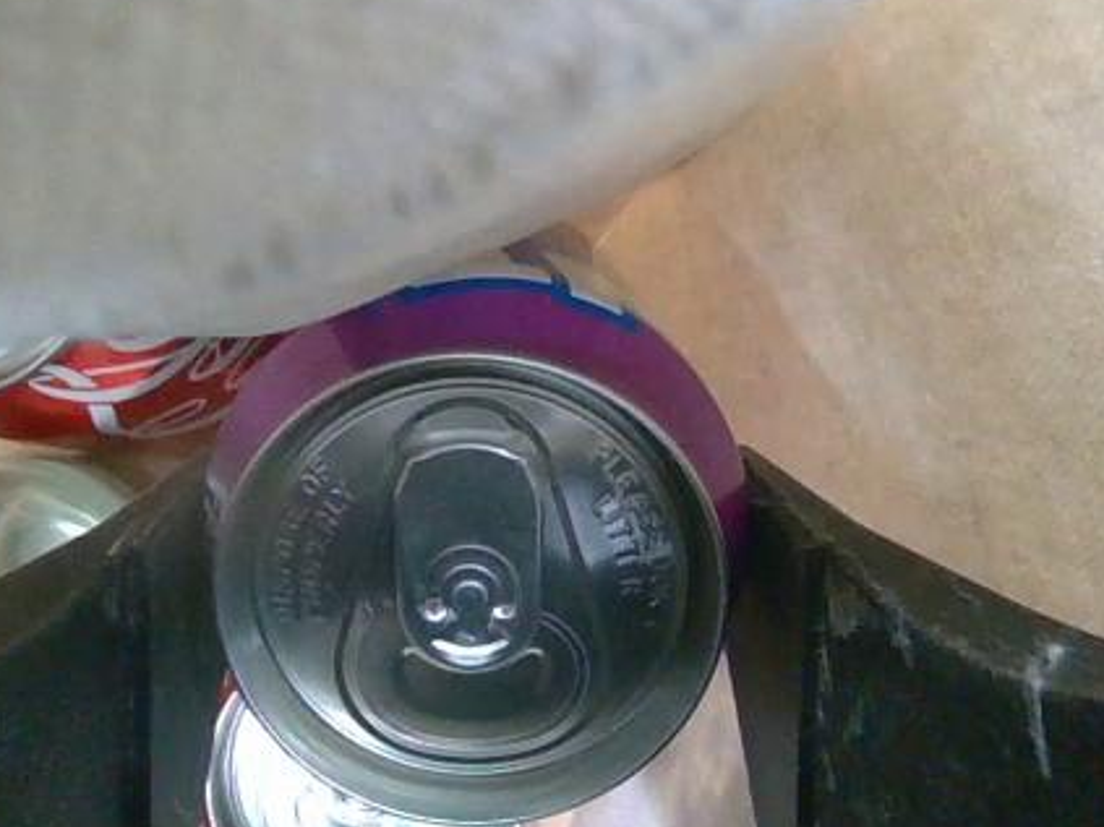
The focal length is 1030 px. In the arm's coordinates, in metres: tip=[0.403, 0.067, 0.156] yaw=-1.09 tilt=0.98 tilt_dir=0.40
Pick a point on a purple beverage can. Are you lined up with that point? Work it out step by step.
Purple beverage can: at (468, 585)
Going straight down, the gripper lands at: (476, 459)
Offset right in the image ≈ -0.005 m
Offset up in the image ≈ -0.012 m
Image right, in the arm's axes = (cos(yaw), sin(yaw)) = (cos(-1.09), sin(-1.09)) = (0.462, -0.887)
Image up, in the arm's axes = (-sin(yaw), cos(yaw)) = (0.887, 0.462)
Move = offset right × image right + offset up × image up = -0.005 × (0.462, -0.887) + (-0.012) × (0.887, 0.462) = (-0.013, -0.001) m
New position = tip + move = (0.403, 0.067) + (-0.013, -0.001) = (0.390, 0.066) m
Distance to move = √((-0.013)² + (-0.001)²) = 0.013 m
Lined up (within 0.02 m)? 0.013 < 0.02, so yes
